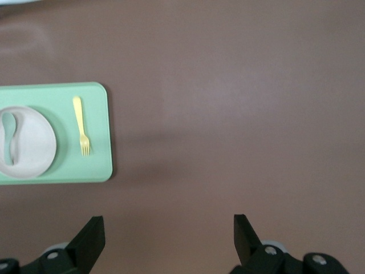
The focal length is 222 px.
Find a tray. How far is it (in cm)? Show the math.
Location: (100, 142)
Opposite edges: (53, 84), (56, 182)
Size in the image = √((56 - 53)² + (182 - 84)²) = 98 px
True size ≈ 26.9 cm
Depth = focal length · true size / size in the image = 222 · 26.9 / 98 = 60.9 cm
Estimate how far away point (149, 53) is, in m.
0.569
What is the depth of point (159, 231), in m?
0.618
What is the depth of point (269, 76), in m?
0.564
